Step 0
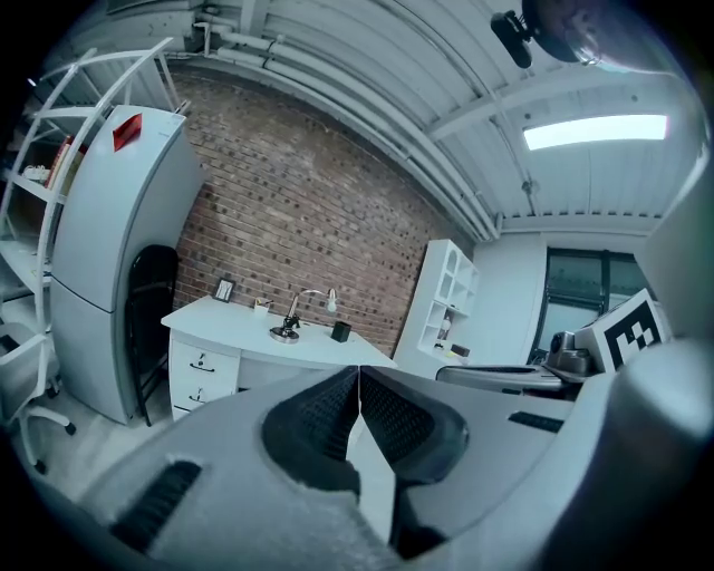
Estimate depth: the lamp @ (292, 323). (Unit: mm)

806mm

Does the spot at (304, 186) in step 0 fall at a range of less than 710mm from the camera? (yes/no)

no

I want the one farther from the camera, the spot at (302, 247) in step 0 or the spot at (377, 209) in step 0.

the spot at (377, 209) in step 0

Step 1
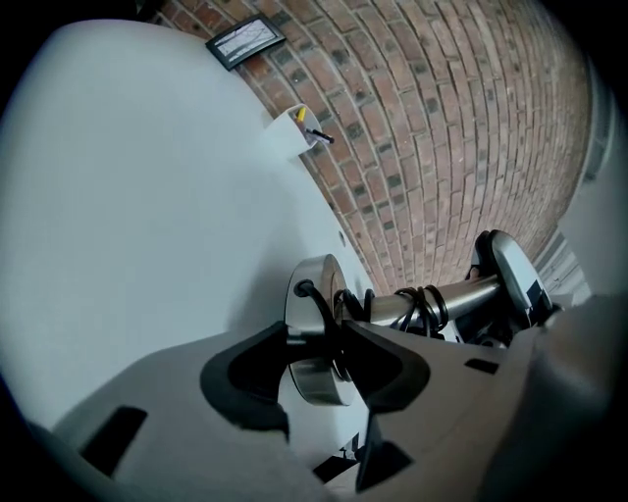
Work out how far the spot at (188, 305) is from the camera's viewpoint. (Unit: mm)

91mm

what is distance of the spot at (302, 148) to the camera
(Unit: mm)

270mm

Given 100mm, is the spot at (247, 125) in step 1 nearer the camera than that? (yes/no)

no

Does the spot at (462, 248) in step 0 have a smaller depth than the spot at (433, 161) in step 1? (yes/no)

no

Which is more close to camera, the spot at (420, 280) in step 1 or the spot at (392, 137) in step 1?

the spot at (392, 137) in step 1

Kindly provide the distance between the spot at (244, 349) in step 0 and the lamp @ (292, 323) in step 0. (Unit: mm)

266mm

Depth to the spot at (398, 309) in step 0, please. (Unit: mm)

1762mm

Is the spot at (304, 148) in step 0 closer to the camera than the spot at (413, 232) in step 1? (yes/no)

no

